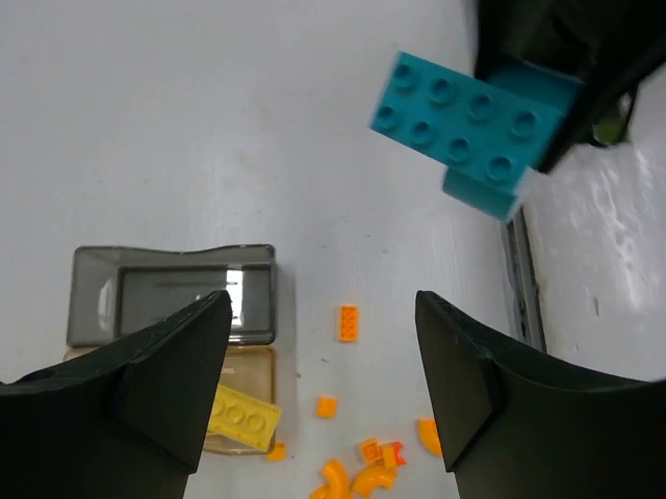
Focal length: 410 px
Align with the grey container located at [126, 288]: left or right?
Should be left.
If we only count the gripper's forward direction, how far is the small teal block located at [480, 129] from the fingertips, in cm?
The small teal block located at [480, 129]: 4.7 cm.
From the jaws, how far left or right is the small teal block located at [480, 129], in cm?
5.9 cm to the right.
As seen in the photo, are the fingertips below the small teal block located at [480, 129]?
Yes.
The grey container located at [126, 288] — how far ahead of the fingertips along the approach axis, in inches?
Close to 5.3 in.
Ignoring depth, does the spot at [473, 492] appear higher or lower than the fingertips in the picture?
In the picture, the spot at [473, 492] appears lower than the fingertips.
